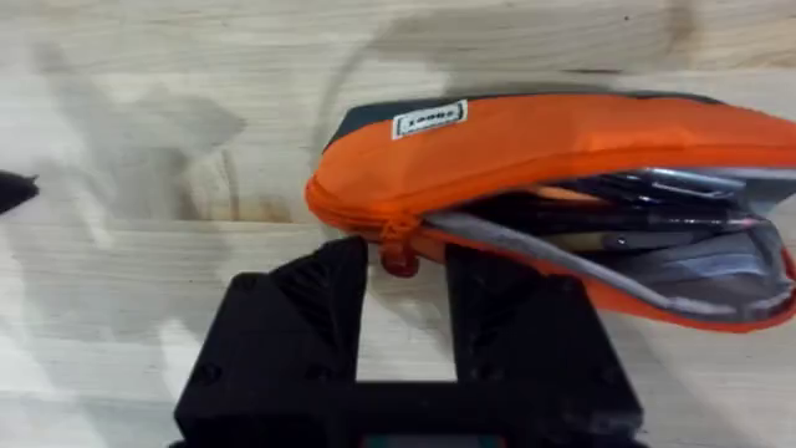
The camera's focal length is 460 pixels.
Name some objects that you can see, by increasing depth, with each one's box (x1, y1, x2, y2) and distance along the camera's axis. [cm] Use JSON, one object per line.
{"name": "orange pencil case", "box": [306, 92, 796, 332], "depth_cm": 18.8}
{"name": "black pen", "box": [461, 193, 767, 235], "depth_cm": 22.1}

